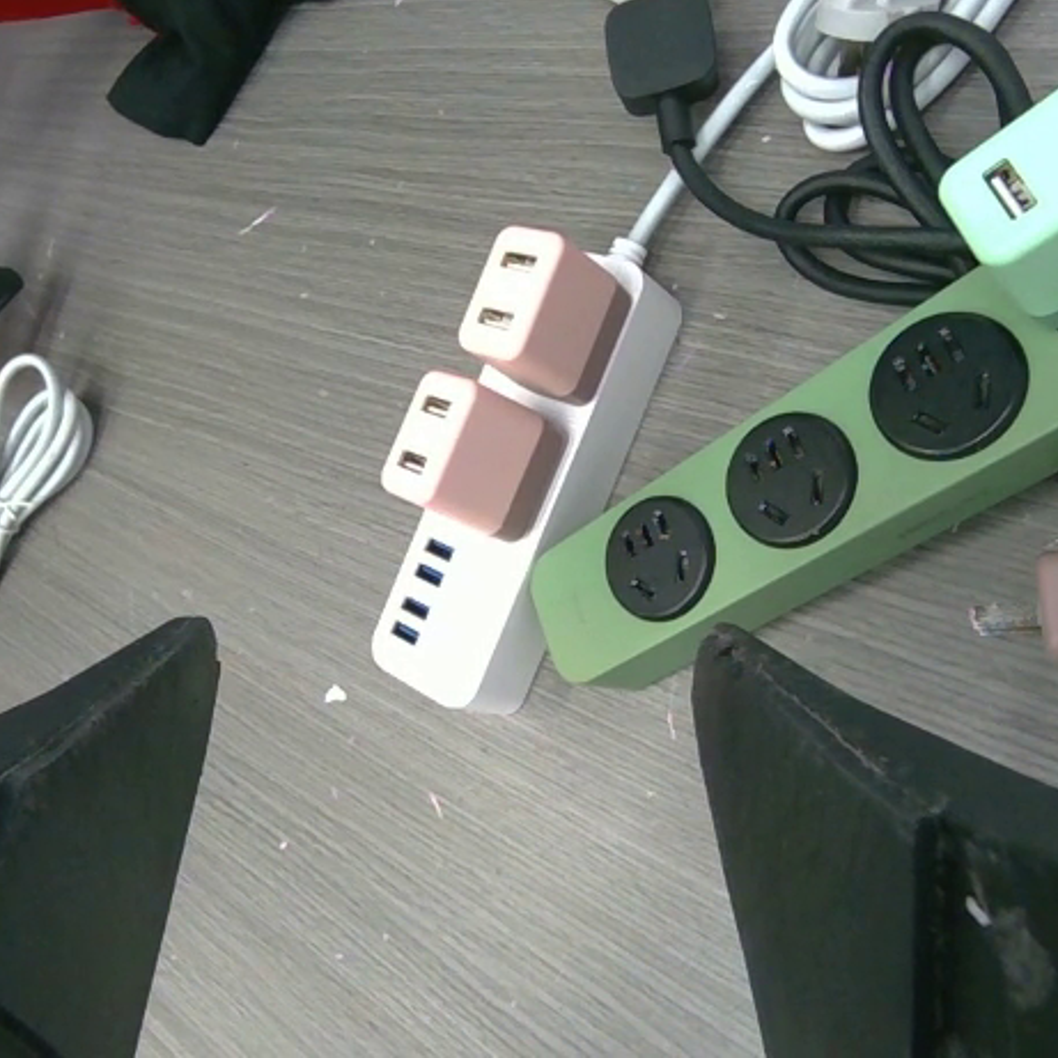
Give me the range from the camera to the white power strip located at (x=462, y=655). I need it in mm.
326 millimetres
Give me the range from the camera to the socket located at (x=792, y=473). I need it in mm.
261 millimetres
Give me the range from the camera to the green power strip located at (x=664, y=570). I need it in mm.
284 millimetres
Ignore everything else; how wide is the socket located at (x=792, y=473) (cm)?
3.3 centimetres
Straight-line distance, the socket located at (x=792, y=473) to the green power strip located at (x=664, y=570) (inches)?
1.8 inches
